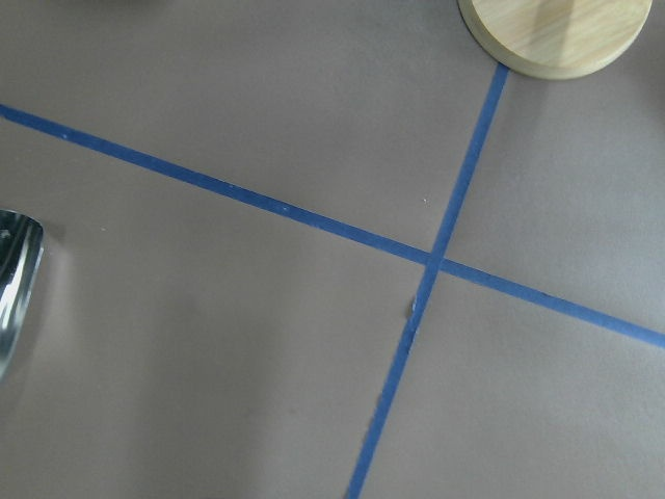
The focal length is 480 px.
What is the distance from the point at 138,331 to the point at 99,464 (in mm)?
101

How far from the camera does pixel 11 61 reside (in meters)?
0.352

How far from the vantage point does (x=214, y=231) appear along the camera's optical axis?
14.02 inches

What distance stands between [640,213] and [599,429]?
0.168m

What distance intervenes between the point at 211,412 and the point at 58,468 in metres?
0.117

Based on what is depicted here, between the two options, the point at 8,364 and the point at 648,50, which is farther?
the point at 648,50

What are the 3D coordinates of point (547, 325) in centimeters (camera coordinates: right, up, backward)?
(16.1, -5.9, -36.4)

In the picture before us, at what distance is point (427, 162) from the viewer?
36.2 cm

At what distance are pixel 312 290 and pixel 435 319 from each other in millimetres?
95

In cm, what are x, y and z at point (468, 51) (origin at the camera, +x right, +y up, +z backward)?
(10.2, 14.9, -36.5)

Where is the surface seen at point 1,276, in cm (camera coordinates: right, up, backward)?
(-22.7, -1.9, -32.7)

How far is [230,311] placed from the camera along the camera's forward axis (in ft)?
1.167

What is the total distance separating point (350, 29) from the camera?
36.2cm

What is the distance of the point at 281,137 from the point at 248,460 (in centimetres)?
24.0

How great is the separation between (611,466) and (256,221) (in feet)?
1.071

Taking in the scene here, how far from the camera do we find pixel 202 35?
35.8 centimetres

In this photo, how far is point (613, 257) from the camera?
36.7cm

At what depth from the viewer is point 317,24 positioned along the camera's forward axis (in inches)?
14.21

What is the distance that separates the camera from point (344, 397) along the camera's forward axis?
357mm
